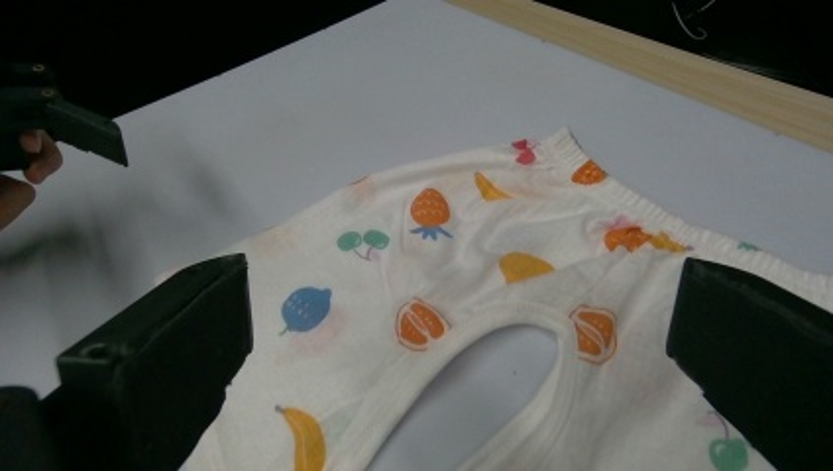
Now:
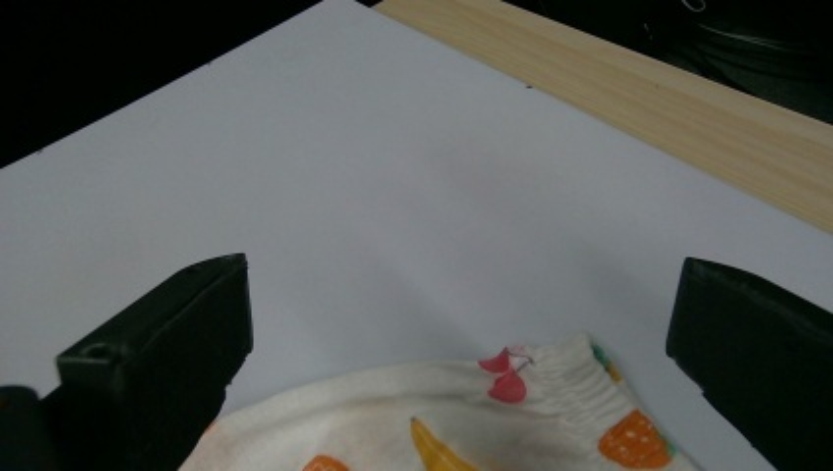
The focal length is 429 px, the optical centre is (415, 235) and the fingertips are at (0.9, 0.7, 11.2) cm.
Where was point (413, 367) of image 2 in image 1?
[474, 152]
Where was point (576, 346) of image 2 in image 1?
[561, 131]
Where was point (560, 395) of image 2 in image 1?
[553, 158]
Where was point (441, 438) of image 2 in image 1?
[491, 180]
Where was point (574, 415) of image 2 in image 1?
[559, 167]
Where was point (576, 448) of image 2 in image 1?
[560, 180]
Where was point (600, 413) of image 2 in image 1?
[573, 163]
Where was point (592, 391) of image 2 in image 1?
[569, 152]
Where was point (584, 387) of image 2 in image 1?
[565, 151]
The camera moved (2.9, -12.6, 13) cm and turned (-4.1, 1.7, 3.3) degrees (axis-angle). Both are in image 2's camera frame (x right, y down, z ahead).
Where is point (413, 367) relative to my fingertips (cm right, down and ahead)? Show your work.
In image 1: (474, 152)
Lens distortion: small
With the camera's turn undone = (474, 152) rotated by (4.1, -1.7, -3.3) degrees = (456, 117)
Disparity in y = 117 − 367 = -250 px
Pixels from centre = 117 − 235 = -118 px
Depth = (focal length × move down − pixels from centre × move ahead) / disparity = (429 × (-12.6) − (-118) × 13) / (-250) = (-5405.4 − (-1534)) / (-250) = -3871.4 / (-250) = 15.5 cm
Right of the camera = (x − centre x) × depth / focal length = (413 − 415) × 15.5 / 429 = -0.1 cm
Down from the camera = (y − centre y) × depth / focal length = (367 − 235) × 15.5 / 429 = 4.8 cm
From the fingertips = (right, down, depth) − fingertips = (-0.1, 4.8, 15.5) − (0.9, 0.7, 11.2) = (-1.0, 4.1, 4.3) cm
Between the fingers? no
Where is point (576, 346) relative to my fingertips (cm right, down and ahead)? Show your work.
In image 1: (561, 131)
Lens distortion: small
With the camera's turn undone = (561, 131) rotated by (4.1, -1.7, -3.3) degrees = (543, 91)
Disparity in y = 91 − 346 = -255 px
Pixels from centre = 91 − 235 = -144 px
Depth = (focal length × move down − pixels from centre × move ahead) / disparity = (429 × (-12.6) − (-144) × 13) / (-255) = (-5405.4 − (-1872)) / (-255) = -3533.4 / (-255) = 13.9 cm
Right of the camera = (x − centre x) × depth / focal length = (576 − 415) × 13.9 / 429 = 5.2 cm
Down from the camera = (y − centre y) × depth / focal length = (346 − 235) × 13.9 / 429 = 3.6 cm
From the fingertips = (right, down, depth) − fingertips = (5.2, 3.6, 13.9) − (0.9, 0.7, 11.2) = (4.3, 2.9, 2.7) cm
Between the fingers? no
